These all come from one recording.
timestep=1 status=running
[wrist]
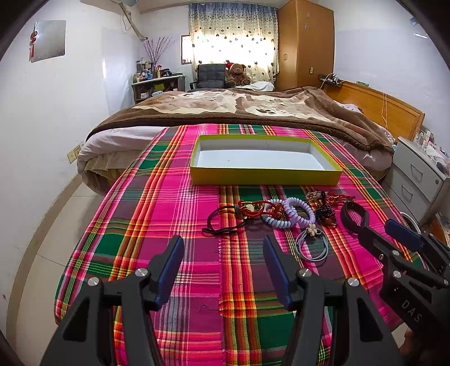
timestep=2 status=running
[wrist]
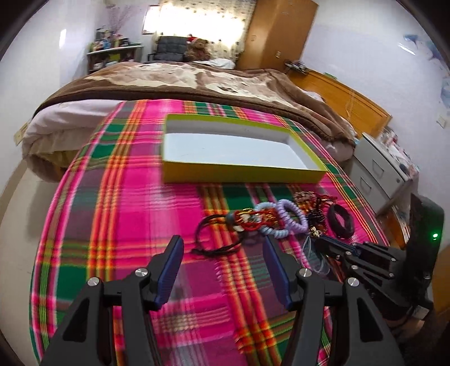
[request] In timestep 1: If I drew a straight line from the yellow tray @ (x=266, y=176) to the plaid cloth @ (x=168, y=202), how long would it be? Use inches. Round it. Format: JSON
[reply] {"value_in": 6}
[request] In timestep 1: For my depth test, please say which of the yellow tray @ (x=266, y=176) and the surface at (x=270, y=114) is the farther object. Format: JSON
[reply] {"value": "surface at (x=270, y=114)"}
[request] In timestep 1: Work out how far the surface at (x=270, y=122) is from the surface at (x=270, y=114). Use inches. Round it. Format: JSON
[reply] {"value_in": 14}
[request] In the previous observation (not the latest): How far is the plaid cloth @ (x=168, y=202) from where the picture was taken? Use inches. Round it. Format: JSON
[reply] {"value_in": 10}
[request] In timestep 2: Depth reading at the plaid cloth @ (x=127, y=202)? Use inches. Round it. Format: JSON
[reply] {"value_in": 7}
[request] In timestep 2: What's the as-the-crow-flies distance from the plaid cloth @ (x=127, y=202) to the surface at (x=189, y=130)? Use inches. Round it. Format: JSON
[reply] {"value_in": 7}
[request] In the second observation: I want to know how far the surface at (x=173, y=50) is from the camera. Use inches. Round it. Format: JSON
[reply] {"value_in": 67}
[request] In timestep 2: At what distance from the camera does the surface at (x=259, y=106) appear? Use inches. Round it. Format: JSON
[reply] {"value_in": 24}
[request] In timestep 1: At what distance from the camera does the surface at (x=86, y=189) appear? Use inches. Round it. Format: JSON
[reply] {"value_in": 45}
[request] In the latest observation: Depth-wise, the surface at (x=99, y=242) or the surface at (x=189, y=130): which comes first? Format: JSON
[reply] {"value": "surface at (x=99, y=242)"}
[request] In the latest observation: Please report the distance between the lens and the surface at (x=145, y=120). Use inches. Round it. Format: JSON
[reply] {"value_in": 12}
